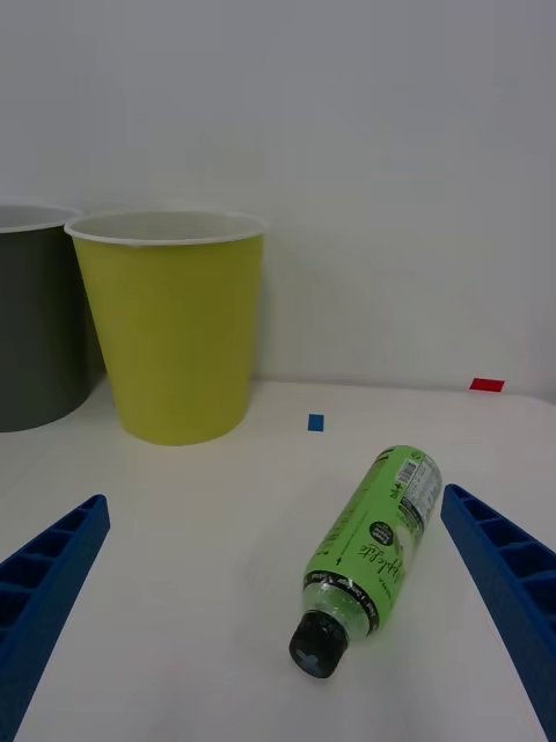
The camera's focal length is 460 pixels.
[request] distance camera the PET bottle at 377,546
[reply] 31.1 cm
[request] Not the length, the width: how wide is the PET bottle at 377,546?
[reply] 6.1 cm
